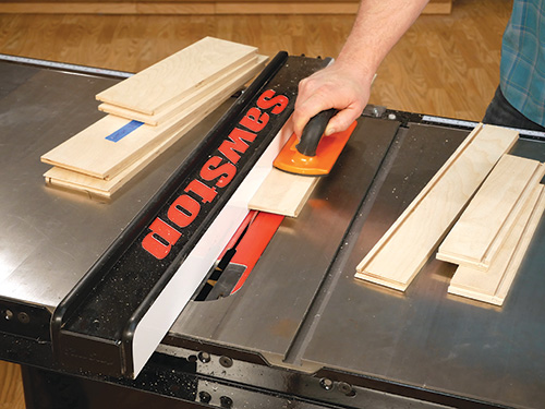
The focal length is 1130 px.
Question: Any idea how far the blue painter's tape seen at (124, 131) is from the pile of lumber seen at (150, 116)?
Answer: 5 cm

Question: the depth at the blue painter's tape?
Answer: 172 cm

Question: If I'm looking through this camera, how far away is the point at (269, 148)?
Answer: 165 cm

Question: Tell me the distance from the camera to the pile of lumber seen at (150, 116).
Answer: 173 cm

